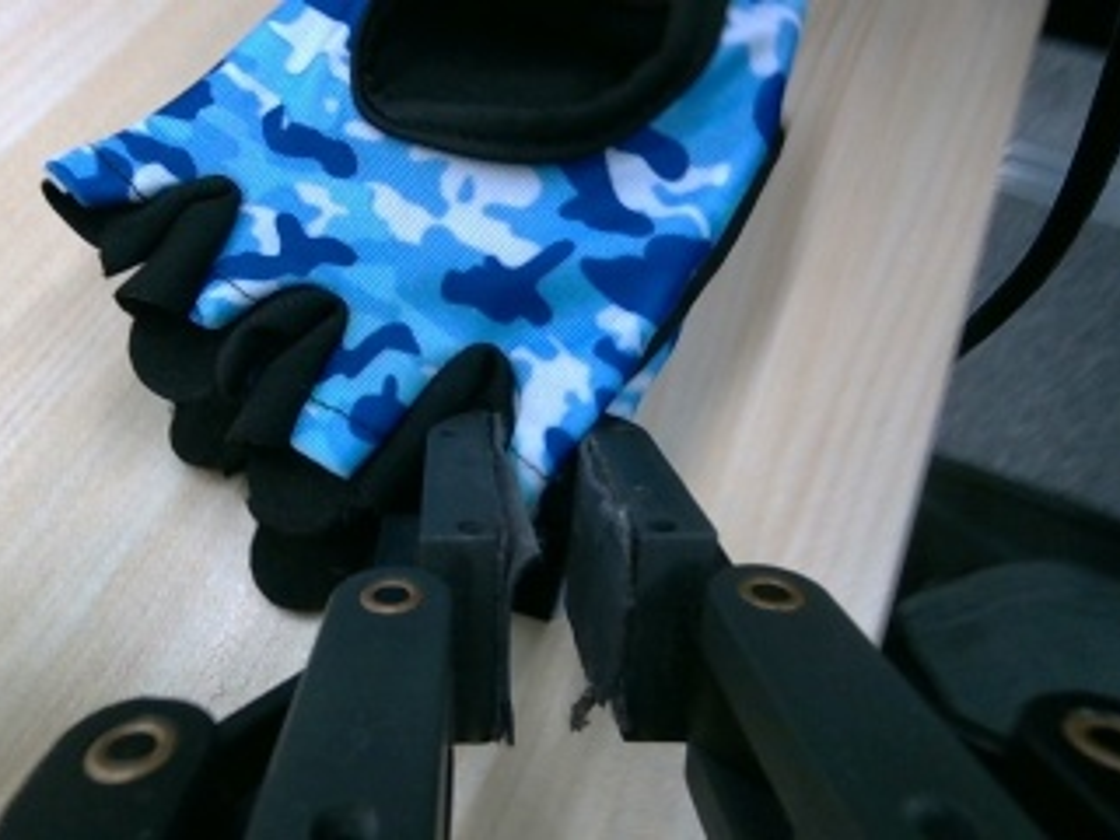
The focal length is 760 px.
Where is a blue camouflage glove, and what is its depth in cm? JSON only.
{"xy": [425, 208], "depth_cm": 9.5}
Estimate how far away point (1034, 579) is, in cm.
21.3
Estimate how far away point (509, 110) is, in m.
0.093
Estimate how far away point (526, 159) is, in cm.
9.4
